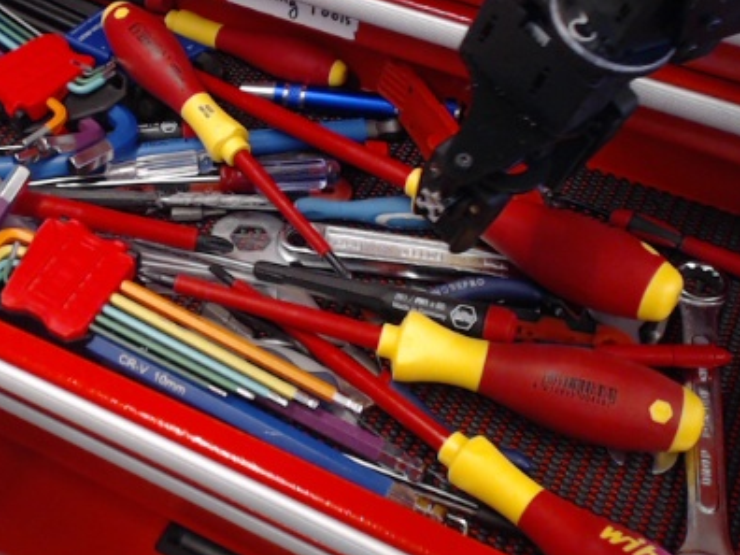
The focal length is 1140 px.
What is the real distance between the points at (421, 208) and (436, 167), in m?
0.039
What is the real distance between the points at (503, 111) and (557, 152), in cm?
7.4
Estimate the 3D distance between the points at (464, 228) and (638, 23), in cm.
9.8
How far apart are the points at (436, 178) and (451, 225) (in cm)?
3.1
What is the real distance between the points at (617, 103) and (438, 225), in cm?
7.6
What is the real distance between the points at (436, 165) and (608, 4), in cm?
8.1
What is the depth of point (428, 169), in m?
0.383
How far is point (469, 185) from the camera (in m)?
0.369
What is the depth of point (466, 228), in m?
0.384
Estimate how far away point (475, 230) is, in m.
0.384
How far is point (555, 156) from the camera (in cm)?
43.6
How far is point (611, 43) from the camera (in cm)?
32.5
